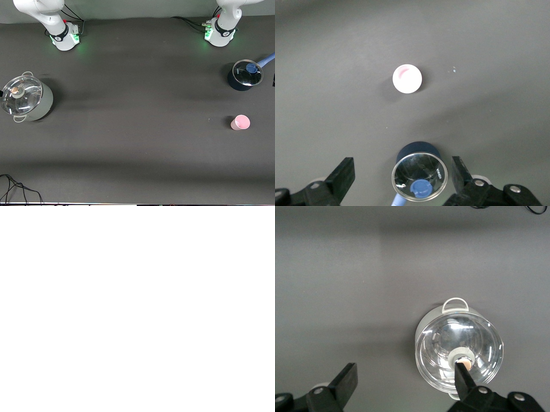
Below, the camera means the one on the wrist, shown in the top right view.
Q: What depth does the camera see the cup at (x=407, y=78) at? Answer in centimeters. Format: JSON
A: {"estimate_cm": 49.3}
Q: How wide is the cup at (x=407, y=78) from the gripper's point of view? Answer in centimeters. Format: JSON
A: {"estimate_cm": 8.1}
